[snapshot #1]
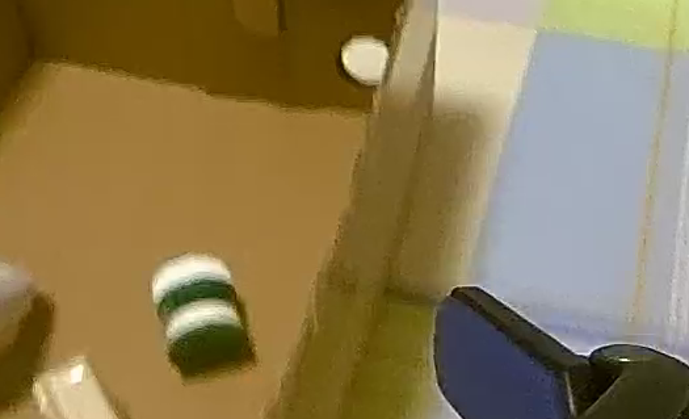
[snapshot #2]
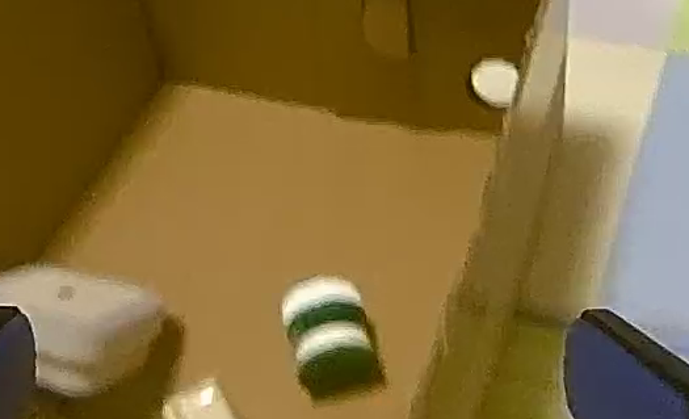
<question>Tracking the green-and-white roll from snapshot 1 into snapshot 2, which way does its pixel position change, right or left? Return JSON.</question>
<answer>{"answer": "right"}</answer>
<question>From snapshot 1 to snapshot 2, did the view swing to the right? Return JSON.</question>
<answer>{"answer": "no"}</answer>
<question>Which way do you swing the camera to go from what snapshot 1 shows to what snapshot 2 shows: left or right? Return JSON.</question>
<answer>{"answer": "left"}</answer>
